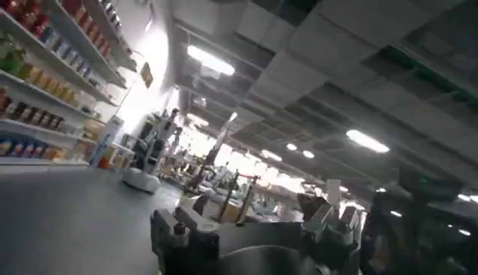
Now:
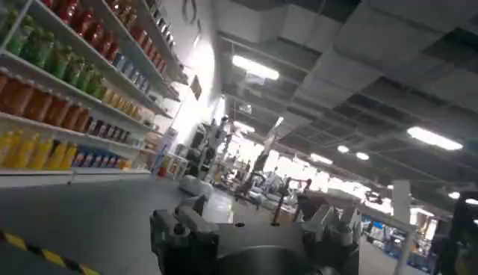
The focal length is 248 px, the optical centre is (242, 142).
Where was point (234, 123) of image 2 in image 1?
[188, 116]
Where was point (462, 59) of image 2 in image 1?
[393, 73]
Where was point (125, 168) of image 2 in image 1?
[55, 159]
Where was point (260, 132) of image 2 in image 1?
[214, 126]
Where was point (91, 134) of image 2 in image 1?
[9, 118]
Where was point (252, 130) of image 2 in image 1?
[206, 124]
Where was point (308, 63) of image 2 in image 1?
[262, 61]
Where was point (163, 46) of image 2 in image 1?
[106, 26]
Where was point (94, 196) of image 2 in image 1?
[9, 190]
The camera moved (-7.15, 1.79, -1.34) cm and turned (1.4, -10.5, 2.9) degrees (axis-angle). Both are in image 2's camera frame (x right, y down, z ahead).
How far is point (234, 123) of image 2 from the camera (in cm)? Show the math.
Same point in image 1: (188, 116)
Lens distortion: small
Corrected for the turn = (188, 116) rotated by (-1.4, 10.5, -2.9) degrees = (233, 124)
Shift in x = 233 - 234 = -1 px, too small to triangulate
Estimated depth ≈ 924.4 cm
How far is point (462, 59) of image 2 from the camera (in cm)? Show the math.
Same point in image 1: (393, 73)
Lens distortion: small
Corrected for the turn = (393, 73) rotated by (-1.4, 10.5, -2.9) degrees = (458, 60)
Shift in x = 458 - 462 = -4 px, too small to triangulate
Estimated depth ≈ 319.9 cm
